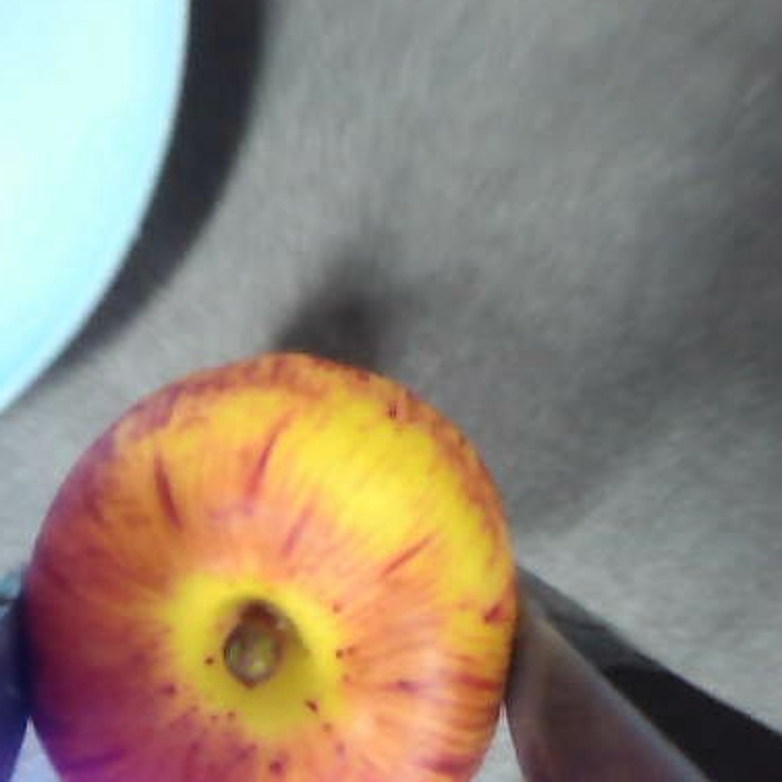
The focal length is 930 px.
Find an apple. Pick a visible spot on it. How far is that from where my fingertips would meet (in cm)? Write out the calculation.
Where the fingertips would meet: at (268, 594), depth ≈ 13.4 cm
Apple: at (268, 588), depth ≈ 11.6 cm
Forward = object depth - fingertip depth = 11.6 - 13.4 = -1.8 cm
Right of the fingertips ≈ 0.0 cm
Down from the fingertips ≈ -0.4 cm
Straight-line distance = sqrt(forward^2 + right^2 + down^2) = sqrt((-1.8)^2 + 0.0^2 + (-0.4)^2) = 1.8 cm
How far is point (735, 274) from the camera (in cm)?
18.9
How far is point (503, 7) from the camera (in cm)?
18.2
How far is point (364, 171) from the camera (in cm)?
18.9
